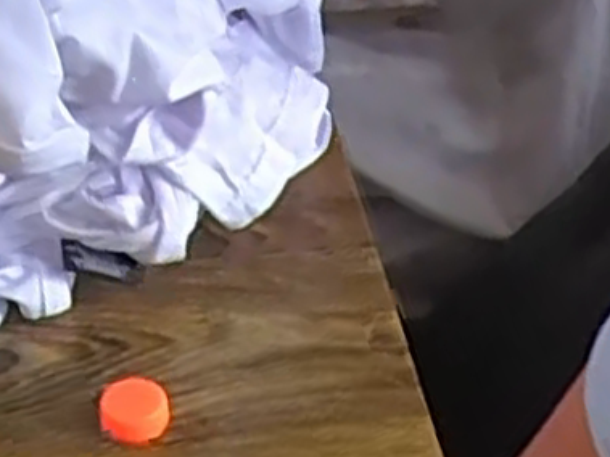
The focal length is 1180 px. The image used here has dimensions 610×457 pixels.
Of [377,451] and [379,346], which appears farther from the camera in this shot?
[379,346]

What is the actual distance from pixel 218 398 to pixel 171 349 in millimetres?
42

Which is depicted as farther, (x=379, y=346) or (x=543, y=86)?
(x=543, y=86)

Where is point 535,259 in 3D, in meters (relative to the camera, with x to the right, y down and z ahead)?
(0.210, 0.029, 1.084)

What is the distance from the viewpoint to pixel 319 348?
610 mm

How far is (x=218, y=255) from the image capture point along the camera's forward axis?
0.68 m

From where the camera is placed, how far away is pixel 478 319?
1076 millimetres

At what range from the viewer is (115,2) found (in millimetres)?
550

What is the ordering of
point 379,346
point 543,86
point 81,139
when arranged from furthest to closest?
1. point 543,86
2. point 379,346
3. point 81,139

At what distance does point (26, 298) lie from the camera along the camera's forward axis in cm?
60.9

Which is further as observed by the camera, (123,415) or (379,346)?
(379,346)

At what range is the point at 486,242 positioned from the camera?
1.29m

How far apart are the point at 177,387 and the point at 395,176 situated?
2.444 ft

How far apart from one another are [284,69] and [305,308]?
0.14 meters

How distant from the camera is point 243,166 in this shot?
0.64 m

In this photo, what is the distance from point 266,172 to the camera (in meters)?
0.65

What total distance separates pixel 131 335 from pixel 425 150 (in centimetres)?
73.4

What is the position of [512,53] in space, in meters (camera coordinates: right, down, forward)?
(0.229, -0.193, 1.307)

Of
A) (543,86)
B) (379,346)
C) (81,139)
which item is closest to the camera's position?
(81,139)

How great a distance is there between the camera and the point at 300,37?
2.460 ft

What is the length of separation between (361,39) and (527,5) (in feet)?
0.62

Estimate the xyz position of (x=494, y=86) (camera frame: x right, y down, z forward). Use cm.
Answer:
(20.9, -15.7, 130.3)

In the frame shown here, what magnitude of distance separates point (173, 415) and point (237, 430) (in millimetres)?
31
